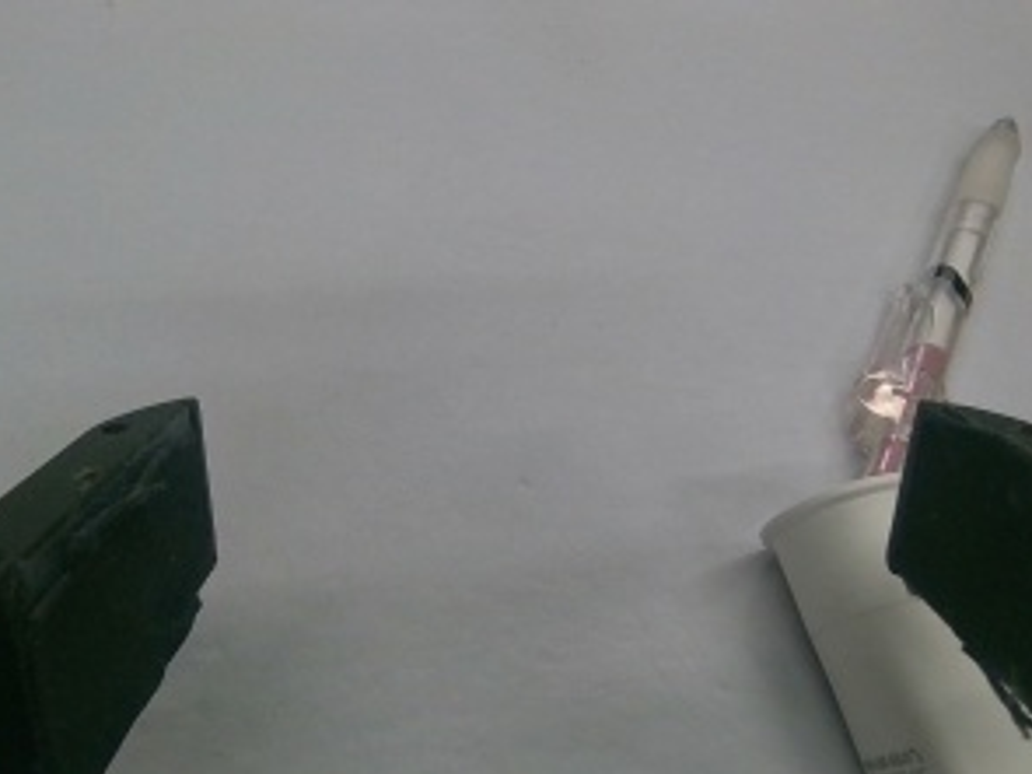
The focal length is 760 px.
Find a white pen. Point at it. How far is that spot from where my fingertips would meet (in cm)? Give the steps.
Where the fingertips would meet: at (540, 433), depth ~ 11.2 cm
White pen: at (900, 376), depth ~ 15.2 cm
Forward = object depth - fingertip depth = 15.2 - 11.2 = 4.0 cm
Right of the fingertips ~ 7.6 cm
Down from the fingertips ~ -1.1 cm
Total distance = sqrt(forward**2 + right**2 + down**2) = sqrt(4.0**2 + 7.6**2 + (-1.1)**2) = 8.7 cm
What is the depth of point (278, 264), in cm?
15.5
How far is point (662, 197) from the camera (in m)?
0.185
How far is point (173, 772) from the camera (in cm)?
10.2
